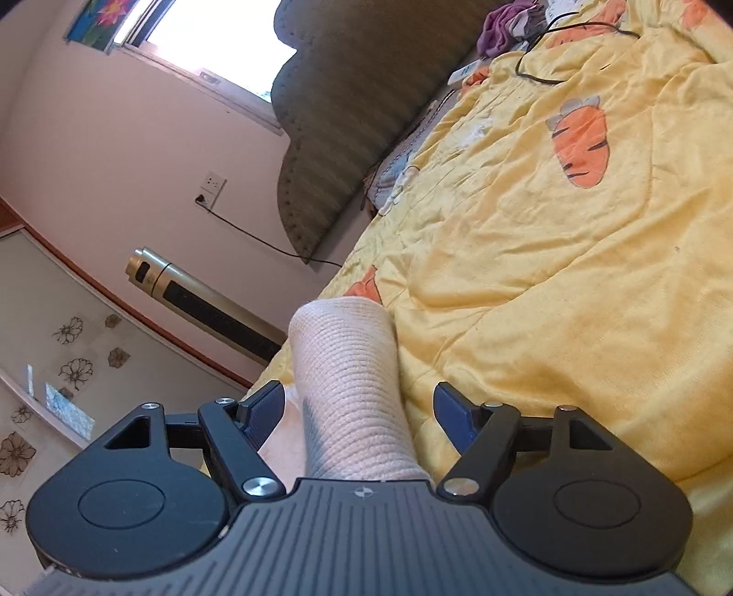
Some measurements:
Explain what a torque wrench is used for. A torque wrench is used to tighten bolts or nuts to a specific torque.
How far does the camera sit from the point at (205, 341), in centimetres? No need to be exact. It's roughly 155 cm from the lens.
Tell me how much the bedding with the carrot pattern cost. Can't tell its price.
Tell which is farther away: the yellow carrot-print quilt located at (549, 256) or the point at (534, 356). The yellow carrot-print quilt located at (549, 256), it's more distant.
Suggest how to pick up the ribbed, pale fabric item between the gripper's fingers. Pinch it gently, then lift slowly.
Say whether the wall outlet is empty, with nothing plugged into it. No, a dark cord is plugged into the wall outlet.
